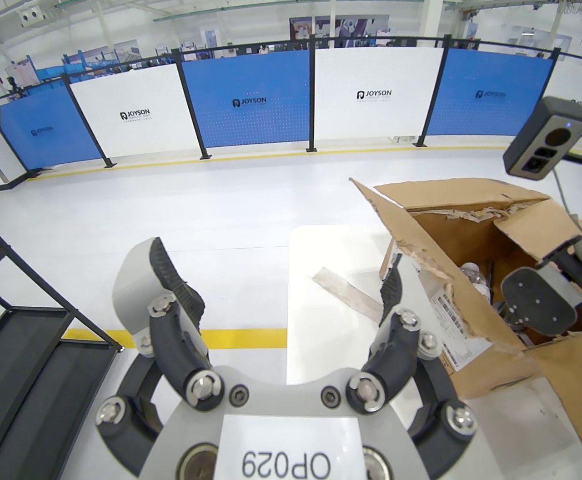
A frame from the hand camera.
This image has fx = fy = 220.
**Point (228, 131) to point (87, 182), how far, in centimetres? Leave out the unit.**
181

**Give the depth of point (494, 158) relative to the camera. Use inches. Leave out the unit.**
97

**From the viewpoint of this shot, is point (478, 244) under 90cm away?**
yep

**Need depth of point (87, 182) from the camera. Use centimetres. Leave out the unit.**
250

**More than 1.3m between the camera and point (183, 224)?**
yep

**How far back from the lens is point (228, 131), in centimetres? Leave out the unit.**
275

